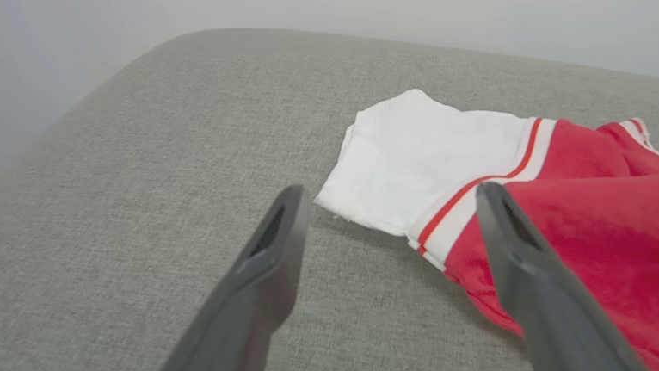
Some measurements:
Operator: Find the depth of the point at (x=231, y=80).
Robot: Looks like 35.0 cm.
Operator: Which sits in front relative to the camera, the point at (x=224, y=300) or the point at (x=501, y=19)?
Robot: I'd say the point at (x=224, y=300).
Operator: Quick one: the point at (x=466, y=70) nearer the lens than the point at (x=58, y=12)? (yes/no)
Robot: Yes
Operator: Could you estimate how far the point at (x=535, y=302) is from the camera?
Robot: 7.3 cm.
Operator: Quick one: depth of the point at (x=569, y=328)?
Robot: 6.5 cm or so.
